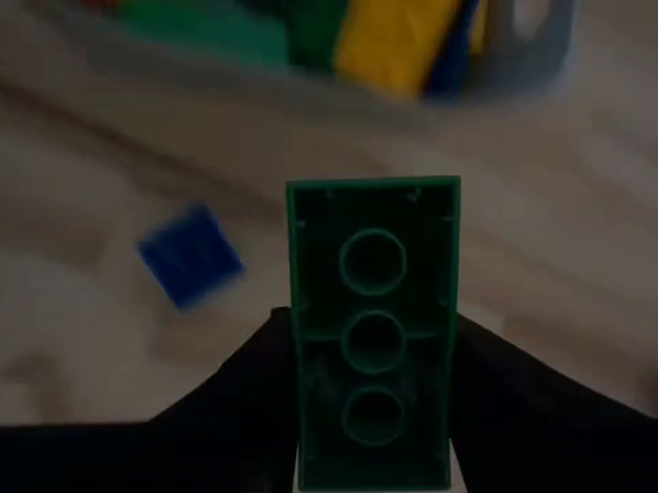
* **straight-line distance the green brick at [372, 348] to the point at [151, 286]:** 5.6 inches
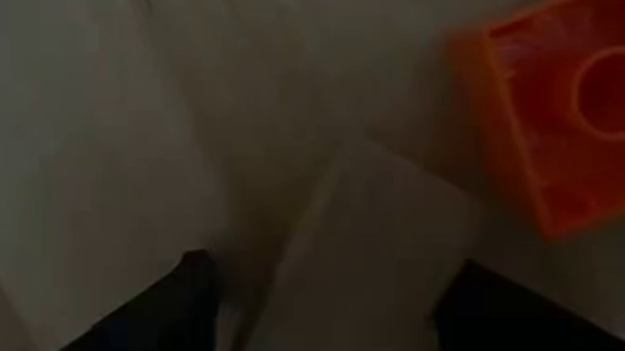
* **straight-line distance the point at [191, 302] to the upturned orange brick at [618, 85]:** 2.6 inches
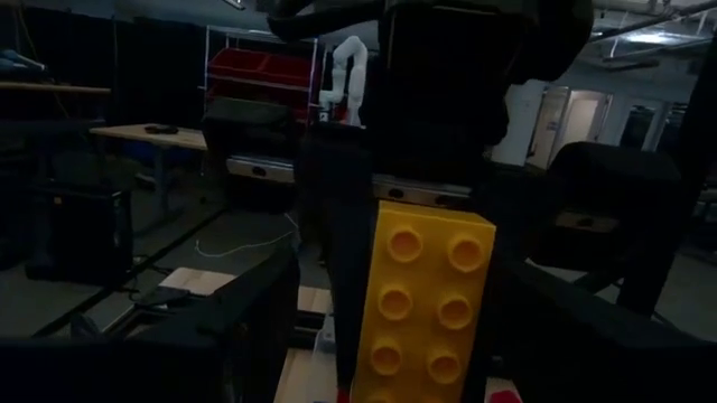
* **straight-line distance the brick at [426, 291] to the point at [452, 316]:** 0.4 inches
